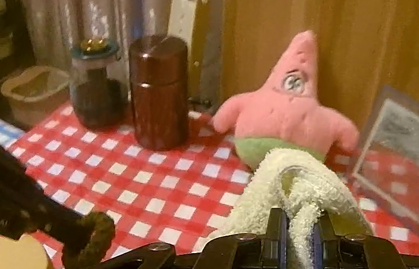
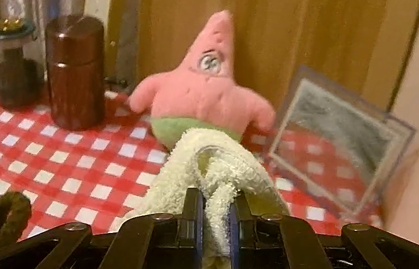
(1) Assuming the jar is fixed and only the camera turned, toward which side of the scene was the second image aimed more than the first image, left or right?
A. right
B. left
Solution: A
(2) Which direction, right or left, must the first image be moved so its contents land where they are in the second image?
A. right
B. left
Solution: B
